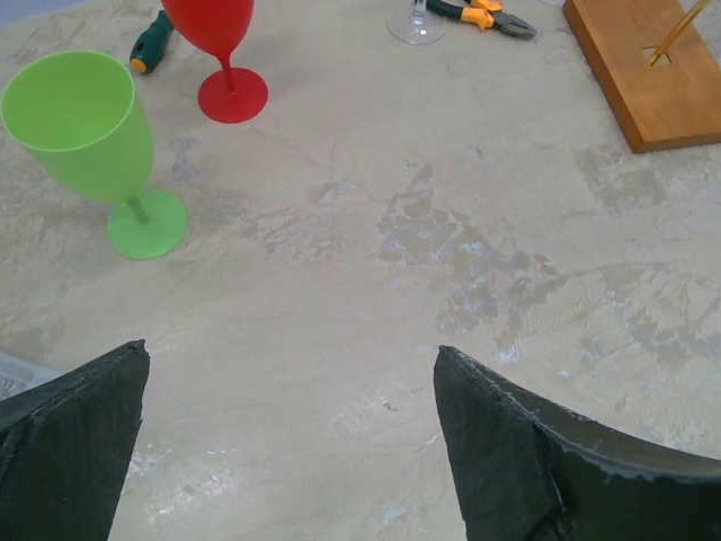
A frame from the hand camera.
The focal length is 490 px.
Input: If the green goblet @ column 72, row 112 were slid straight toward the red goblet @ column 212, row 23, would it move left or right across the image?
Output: Right.
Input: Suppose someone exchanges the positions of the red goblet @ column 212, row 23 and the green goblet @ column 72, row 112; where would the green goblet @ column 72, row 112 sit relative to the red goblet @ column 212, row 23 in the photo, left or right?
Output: Right.
